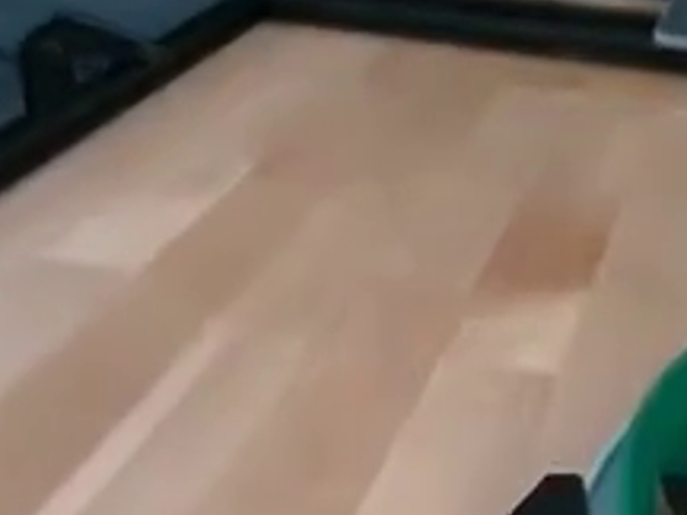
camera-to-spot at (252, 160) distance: 56 centimeters
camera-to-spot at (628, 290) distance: 44 centimeters
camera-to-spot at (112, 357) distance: 40 centimeters
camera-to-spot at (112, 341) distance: 41 centimeters
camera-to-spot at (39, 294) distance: 45 centimeters
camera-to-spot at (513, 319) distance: 42 centimeters
